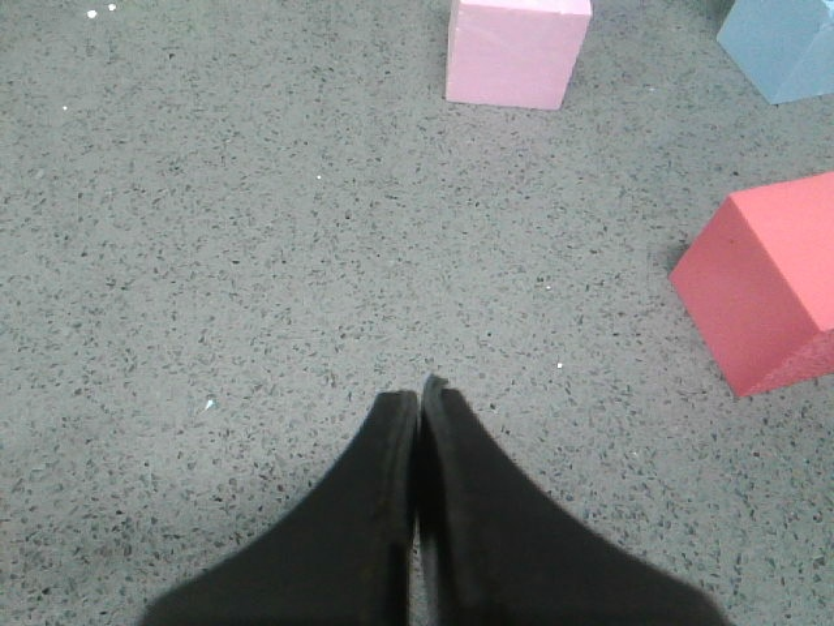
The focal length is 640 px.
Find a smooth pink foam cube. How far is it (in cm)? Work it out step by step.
Position in the image: (517, 50)
Endpoints: (448, 47), (577, 55)
Size in pixels = sqrt((577 - 448)^2 + (55 - 47)^2) = 129 px
True size: about 6.4 cm
Distance from the camera = focal length * true size / size in pixels = 640 * 6.4 / 129 = 31.8 cm
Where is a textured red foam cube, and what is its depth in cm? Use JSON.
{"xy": [770, 287], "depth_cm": 23.4}
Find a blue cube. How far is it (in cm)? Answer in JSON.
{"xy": [786, 47], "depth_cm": 34.4}
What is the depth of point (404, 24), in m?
0.379
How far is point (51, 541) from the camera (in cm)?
22.0
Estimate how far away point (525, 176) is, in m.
0.322
